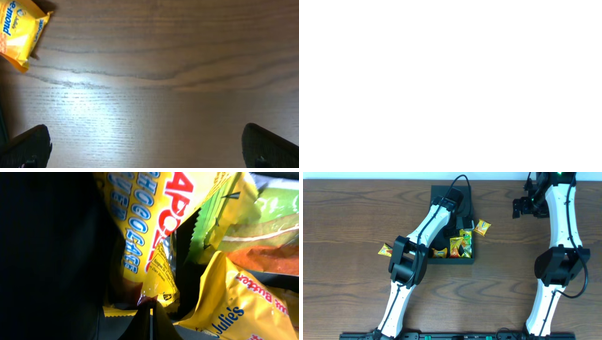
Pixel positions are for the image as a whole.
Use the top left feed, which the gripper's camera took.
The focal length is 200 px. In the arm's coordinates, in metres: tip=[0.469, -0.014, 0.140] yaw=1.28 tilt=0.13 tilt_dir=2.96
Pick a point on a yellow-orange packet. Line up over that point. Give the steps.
Yellow-orange packet: at (13, 25)
Spot straight below the gripper: (145, 58)
Offset right in the image ~ -0.136 m
Offset up in the image ~ 0.041 m
Image right, in the arm's axes = (cos(yaw), sin(yaw)) = (cos(1.28), sin(1.28)) = (0.287, 0.958)
Image up, in the arm's axes = (-sin(yaw), cos(yaw)) = (-0.958, 0.287)
Move = offset right * image right + offset up * image up = -0.136 * (0.287, 0.958) + 0.041 * (-0.958, 0.287) = (-0.078, -0.119) m
New position = tip + move = (0.469, -0.014) + (-0.078, -0.119) = (0.391, -0.133) m
Length of the move = sqrt((-0.078)**2 + (-0.119)**2) = 0.142 m
Lined up before the move (within 0.02 m)? 0.142 >= 0.02, so no
